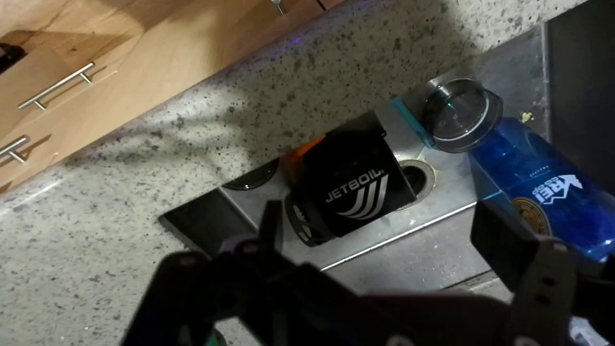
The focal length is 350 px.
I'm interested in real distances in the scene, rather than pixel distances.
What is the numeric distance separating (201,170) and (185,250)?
11.9 cm

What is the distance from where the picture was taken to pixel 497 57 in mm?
508

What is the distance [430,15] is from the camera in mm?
290

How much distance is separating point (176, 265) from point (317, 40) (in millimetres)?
235

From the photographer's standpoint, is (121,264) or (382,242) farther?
(382,242)

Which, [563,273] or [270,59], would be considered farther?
[270,59]

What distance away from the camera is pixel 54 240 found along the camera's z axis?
0.37m

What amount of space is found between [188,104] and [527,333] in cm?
29.4

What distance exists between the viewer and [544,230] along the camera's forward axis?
44.3 centimetres

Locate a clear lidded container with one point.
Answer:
(461,115)

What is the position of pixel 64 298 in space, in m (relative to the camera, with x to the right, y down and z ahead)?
(-0.297, 0.151, 0.426)

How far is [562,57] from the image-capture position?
485 millimetres

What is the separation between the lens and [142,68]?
1.954 feet

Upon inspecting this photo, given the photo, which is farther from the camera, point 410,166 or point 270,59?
point 410,166

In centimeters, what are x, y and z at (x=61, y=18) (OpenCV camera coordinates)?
(-71.9, -45.0, 101.9)

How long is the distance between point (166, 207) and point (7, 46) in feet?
3.52

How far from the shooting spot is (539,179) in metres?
0.46

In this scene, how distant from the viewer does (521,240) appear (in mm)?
126
